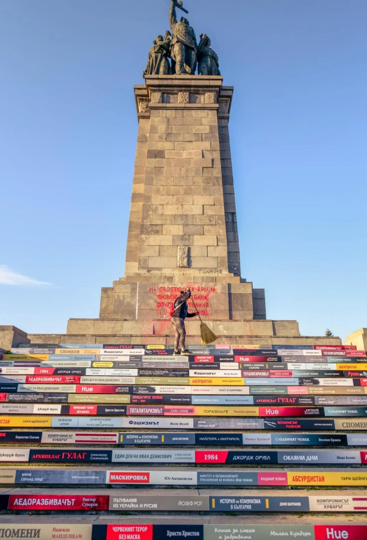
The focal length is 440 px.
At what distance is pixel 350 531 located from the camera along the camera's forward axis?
616 cm

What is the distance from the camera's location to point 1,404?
32.7ft

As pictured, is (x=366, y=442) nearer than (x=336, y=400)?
Yes

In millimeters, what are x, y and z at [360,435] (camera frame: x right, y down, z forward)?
(3498, 3260, 8750)

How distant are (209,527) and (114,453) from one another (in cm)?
260

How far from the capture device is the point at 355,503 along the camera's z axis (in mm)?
6926

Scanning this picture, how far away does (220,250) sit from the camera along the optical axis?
65.6 ft

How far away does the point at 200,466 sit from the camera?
816cm

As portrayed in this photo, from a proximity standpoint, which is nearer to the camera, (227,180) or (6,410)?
(6,410)

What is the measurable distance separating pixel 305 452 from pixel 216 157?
1640 cm

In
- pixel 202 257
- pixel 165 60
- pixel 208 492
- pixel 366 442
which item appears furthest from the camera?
pixel 165 60

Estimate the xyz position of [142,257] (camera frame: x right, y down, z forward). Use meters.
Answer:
(-1.85, -0.56, 19.73)

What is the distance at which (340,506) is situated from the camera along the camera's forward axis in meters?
6.93

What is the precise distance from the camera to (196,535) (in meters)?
6.12

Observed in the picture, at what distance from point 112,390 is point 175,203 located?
38.7 feet

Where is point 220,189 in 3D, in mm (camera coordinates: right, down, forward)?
(1797, -3887, 21297)

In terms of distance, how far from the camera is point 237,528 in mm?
6207

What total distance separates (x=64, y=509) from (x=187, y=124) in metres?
19.5

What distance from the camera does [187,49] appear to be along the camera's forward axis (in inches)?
985

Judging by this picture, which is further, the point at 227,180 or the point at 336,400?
the point at 227,180

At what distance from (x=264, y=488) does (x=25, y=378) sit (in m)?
6.92

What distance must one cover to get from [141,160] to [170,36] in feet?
27.7

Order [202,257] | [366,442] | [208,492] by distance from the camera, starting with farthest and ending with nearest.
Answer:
[202,257] > [366,442] > [208,492]
